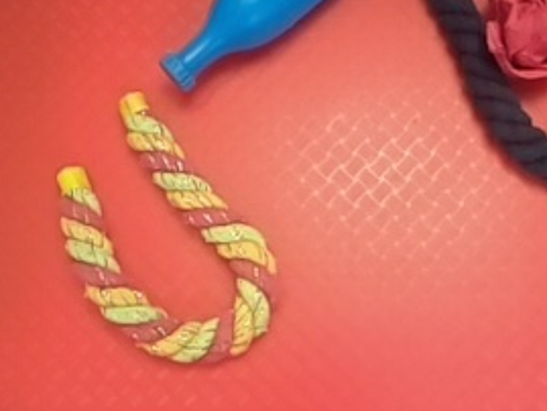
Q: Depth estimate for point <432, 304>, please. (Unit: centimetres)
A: Around 28.6 cm.
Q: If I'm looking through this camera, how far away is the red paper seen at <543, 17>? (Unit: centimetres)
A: Around 26.6 cm.
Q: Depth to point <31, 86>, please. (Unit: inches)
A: Looks like 12.6 in.
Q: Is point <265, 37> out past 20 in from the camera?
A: no
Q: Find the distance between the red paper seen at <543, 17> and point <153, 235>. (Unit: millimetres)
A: approx 189 mm
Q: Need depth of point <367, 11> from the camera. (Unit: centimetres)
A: Roughly 31.4 cm.
